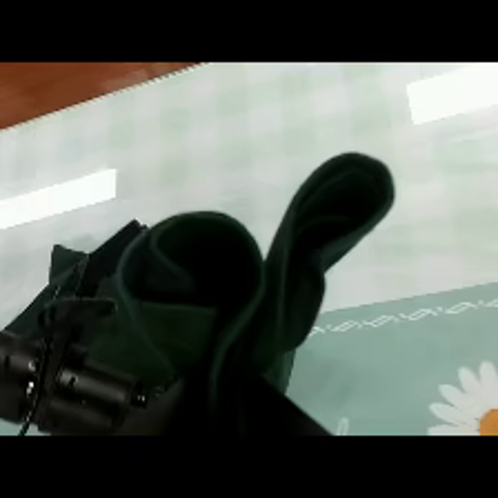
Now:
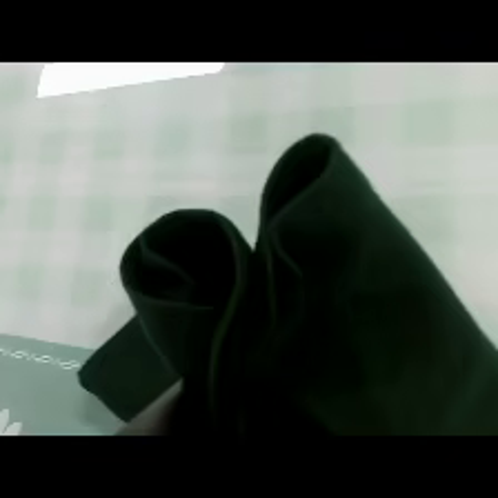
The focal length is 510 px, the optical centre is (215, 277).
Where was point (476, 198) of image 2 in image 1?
[250, 193]
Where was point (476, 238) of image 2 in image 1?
[254, 213]
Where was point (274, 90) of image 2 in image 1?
[122, 160]
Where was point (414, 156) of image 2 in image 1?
[212, 179]
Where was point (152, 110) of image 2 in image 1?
[40, 189]
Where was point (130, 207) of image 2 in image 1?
[32, 254]
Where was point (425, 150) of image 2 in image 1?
[217, 174]
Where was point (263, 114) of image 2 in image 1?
[118, 175]
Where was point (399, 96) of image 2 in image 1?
[197, 149]
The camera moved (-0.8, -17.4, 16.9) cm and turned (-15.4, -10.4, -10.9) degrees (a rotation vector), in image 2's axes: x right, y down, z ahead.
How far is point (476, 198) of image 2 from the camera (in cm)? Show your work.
In image 1: (250, 193)
Lens distortion: small
With the camera's turn undone = (250, 193) rotated by (15.4, 10.4, 10.9) degrees = (384, 56)
Disparity in y = 56 - 198 = -142 px
Pixels from centre = 56 - 277 = -221 px
Depth = (focal length * move down - pixels from centre * move ahead) / disparity = (510 * (-17.4) - (-221) * 16.9) / (-142) = (-8874 - (-3734.9)) / (-142) = -5139.1 / (-142) = 36.2 cm
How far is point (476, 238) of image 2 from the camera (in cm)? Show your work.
In image 1: (254, 213)
Lens distortion: small
With the camera's turn undone = (254, 213) rotated by (15.4, 10.4, 10.9) degrees = (383, 80)
Disparity in y = 80 - 238 = -158 px
Pixels from centre = 80 - 277 = -197 px
Depth = (focal length * move down - pixels from centre * move ahead) / disparity = (510 * (-17.4) - (-197) * 16.9) / (-158) = (-8874 - (-3329.3)) / (-158) = -5544.7 / (-158) = 35.1 cm
